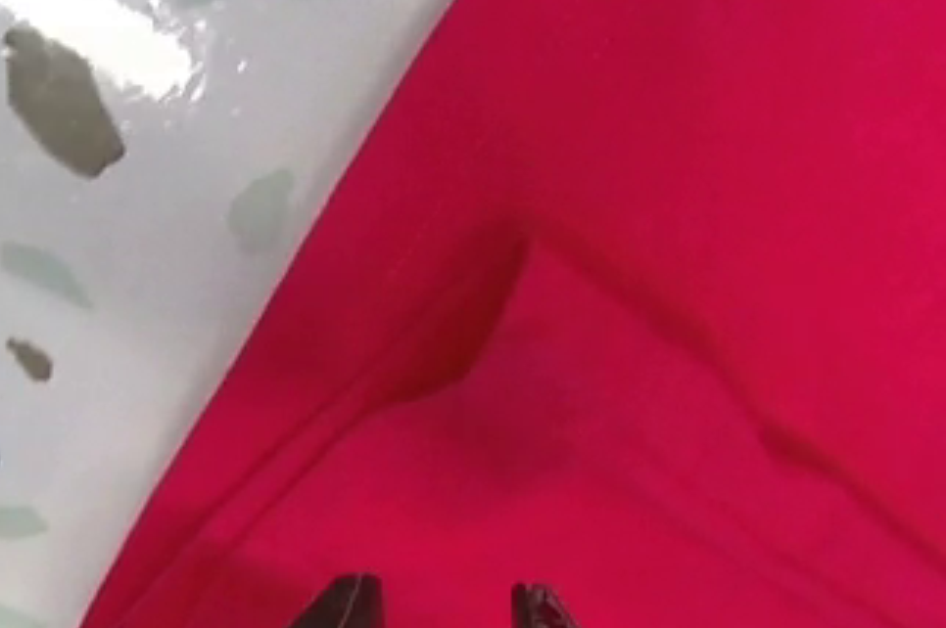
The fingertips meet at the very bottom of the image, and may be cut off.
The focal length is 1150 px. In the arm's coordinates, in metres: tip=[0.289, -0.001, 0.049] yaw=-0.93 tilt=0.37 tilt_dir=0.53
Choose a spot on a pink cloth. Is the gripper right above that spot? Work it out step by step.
Pink cloth: at (871, 262)
Where the gripper would land: (442, 458)
Gap right in the image ≈ 0.065 m
Gap up in the image ≈ 0.032 m
Image right, in the arm's axes = (cos(yaw), sin(yaw)) = (cos(-0.93), sin(-0.93)) = (0.598, -0.802)
Image up, in the arm's axes = (-sin(yaw), cos(yaw)) = (0.802, 0.598)
Move = gap right × image right + gap up × image up = 0.065 × (0.598, -0.802) + 0.032 × (0.802, 0.598) = (0.065, -0.033) m
Goal = tip + move = (0.289, -0.001) + (0.065, -0.033) = (0.354, -0.034) m
Distance to move = √(0.065² + (-0.033)²) = 0.073 m
Lined up (within 0.02 m)? 0.073 ≥ 0.02, so no
